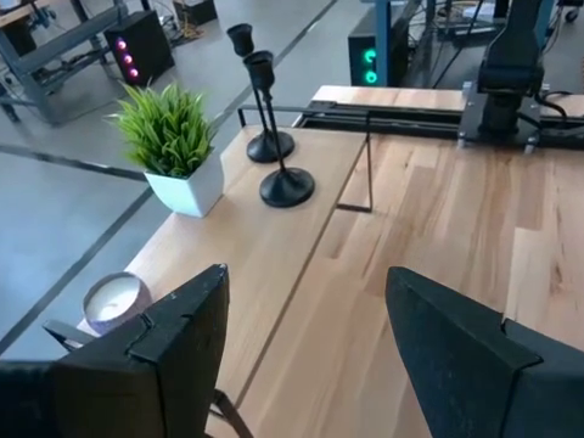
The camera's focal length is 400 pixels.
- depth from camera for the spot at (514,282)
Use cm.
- 51.7 centimetres
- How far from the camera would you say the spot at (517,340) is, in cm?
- 6.7 centimetres
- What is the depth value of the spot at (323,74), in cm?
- 296.7 centimetres
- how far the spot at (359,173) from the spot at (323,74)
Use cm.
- 244.0 centimetres
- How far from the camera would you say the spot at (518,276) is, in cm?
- 52.3 centimetres
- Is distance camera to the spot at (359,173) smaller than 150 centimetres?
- Yes
